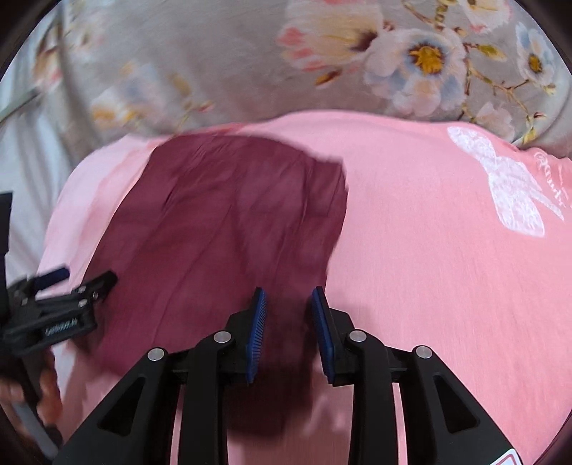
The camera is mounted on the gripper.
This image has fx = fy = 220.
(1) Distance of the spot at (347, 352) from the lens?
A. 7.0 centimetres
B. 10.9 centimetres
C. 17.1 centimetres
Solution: A. 7.0 centimetres
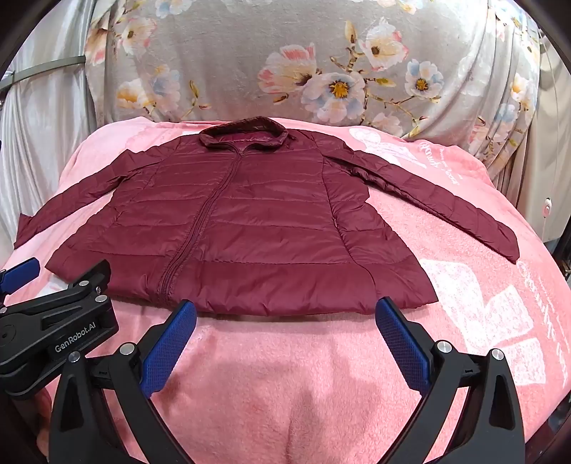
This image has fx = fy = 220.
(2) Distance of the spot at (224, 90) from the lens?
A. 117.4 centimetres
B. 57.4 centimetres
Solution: B. 57.4 centimetres
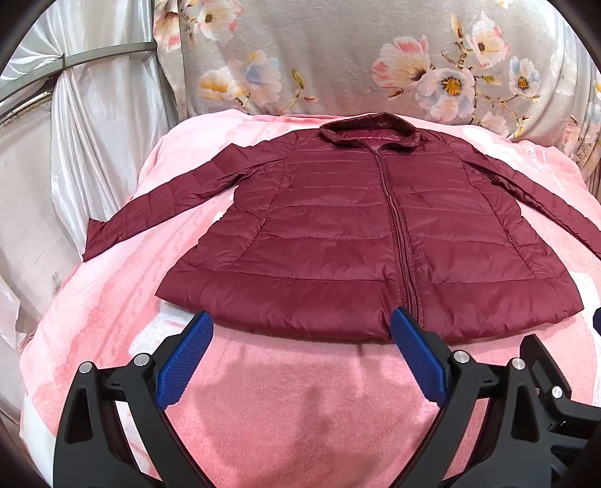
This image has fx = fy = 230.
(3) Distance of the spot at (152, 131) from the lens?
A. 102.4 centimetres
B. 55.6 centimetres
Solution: B. 55.6 centimetres
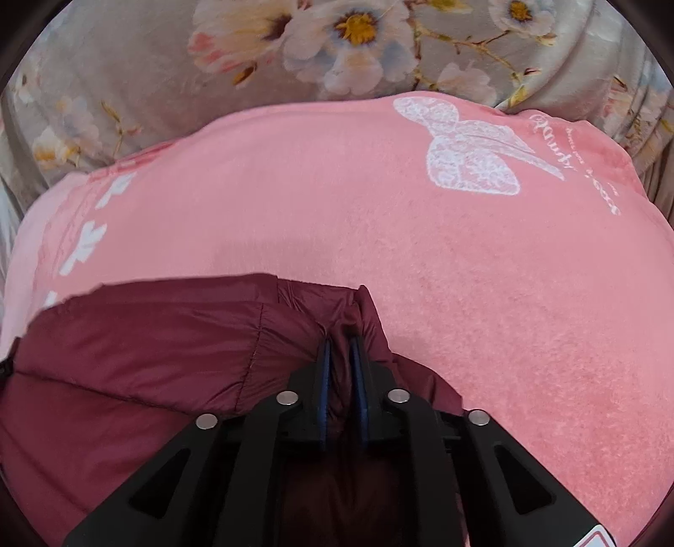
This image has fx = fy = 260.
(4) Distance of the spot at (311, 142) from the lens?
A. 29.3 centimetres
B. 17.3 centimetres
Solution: A. 29.3 centimetres
